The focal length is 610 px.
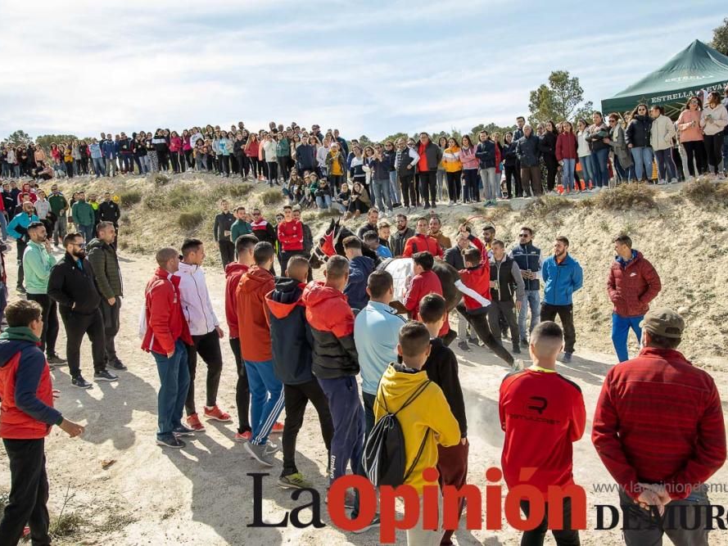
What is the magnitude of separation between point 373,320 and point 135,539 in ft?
8.33

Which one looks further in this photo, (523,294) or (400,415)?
(523,294)

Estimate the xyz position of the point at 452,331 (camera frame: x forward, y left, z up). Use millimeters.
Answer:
(7957, -1159, -771)

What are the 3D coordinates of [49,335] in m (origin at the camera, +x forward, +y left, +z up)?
(8.94, 4.54, -0.90)

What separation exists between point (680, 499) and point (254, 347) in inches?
145

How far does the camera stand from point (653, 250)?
11.7m

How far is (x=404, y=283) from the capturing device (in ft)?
21.7

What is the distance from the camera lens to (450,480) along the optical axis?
3.95 m

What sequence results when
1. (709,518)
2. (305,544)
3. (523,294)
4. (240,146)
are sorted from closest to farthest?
(709,518), (305,544), (523,294), (240,146)

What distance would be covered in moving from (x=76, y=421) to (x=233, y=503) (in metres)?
2.97

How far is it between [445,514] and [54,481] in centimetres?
392

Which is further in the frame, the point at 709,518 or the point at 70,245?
the point at 70,245

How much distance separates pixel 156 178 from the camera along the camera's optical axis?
26.1 metres

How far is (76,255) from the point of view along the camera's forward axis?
804cm

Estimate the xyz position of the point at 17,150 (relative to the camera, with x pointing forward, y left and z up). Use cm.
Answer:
(2864, 1600, 568)

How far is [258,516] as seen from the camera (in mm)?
4742

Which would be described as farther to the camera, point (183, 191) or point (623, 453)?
point (183, 191)

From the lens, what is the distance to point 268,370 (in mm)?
5639

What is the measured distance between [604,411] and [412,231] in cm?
792

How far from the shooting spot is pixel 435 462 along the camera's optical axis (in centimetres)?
361

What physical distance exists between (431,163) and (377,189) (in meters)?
1.98

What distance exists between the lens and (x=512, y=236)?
14.0 meters

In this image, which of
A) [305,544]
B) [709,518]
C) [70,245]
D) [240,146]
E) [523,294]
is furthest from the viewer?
[240,146]
